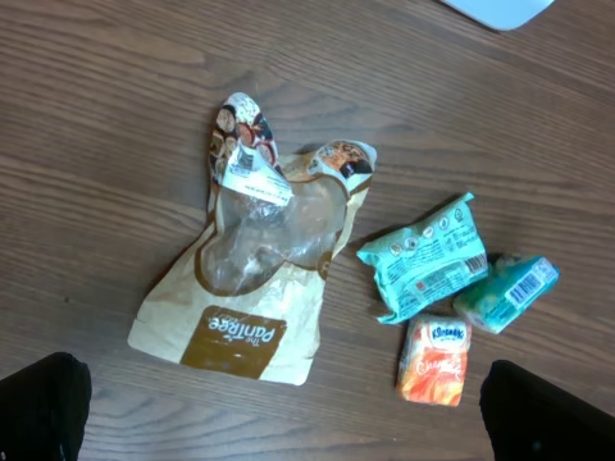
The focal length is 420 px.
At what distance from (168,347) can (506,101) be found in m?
0.37

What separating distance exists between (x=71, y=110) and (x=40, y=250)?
0.11 meters

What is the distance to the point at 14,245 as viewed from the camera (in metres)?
0.31

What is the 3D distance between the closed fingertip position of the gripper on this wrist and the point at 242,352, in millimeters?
246

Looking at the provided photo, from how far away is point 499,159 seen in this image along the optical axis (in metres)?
0.40

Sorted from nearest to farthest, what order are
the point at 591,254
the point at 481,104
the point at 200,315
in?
the point at 200,315, the point at 481,104, the point at 591,254

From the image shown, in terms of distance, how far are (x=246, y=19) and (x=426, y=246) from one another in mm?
238

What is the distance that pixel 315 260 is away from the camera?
33.5cm

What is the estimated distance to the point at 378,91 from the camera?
0.36 meters

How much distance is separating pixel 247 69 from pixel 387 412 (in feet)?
1.08

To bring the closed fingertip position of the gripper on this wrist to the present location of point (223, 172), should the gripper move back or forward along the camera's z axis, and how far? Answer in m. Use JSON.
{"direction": "forward", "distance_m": 0.194}

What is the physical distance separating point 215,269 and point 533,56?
1.145 ft

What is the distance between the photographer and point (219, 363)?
329mm

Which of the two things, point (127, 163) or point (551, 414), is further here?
point (127, 163)

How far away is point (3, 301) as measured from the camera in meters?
0.31

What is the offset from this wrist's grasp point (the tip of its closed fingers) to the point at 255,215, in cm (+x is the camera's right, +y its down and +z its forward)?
(-3.1, -4.5, 20.6)

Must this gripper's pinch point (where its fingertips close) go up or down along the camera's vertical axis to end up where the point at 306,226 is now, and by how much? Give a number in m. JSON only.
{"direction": "up", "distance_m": 0.037}

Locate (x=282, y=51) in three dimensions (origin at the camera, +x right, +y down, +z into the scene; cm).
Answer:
(-2.1, -14.8, 34.3)

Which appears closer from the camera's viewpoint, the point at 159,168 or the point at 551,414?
the point at 551,414

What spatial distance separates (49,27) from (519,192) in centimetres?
42.5

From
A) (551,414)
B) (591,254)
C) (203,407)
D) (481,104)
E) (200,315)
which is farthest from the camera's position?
(591,254)

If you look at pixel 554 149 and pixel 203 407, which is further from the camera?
pixel 554 149

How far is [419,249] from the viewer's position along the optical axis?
13.97 inches

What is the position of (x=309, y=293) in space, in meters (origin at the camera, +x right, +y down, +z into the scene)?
(0.001, 0.051, 0.333)

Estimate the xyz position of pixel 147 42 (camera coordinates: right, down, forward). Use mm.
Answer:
(-126, -147, 319)

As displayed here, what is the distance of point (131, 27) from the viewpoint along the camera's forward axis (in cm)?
31.5

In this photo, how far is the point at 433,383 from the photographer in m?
0.37
